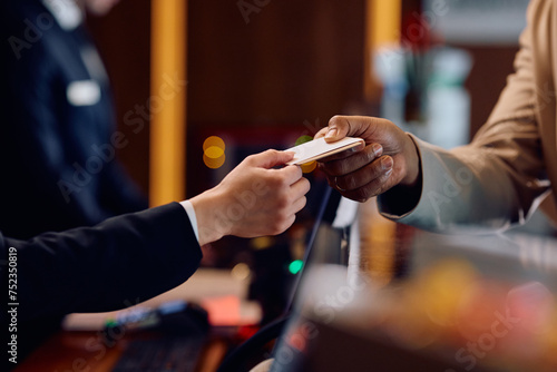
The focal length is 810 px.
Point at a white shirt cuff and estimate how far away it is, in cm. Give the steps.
Location: (192, 217)
Edges: (185, 201), (198, 242)
Span in the image = sqrt((198 - 185)**2 + (242 - 201)**2) = 43 px
Actual span ~ 5.0 cm
Distance = focal length * actual span / span in the image = 810 * 5.0 / 43 = 94.2 cm
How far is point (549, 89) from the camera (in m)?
1.297
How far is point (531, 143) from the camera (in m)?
1.304
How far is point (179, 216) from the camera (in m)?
0.923
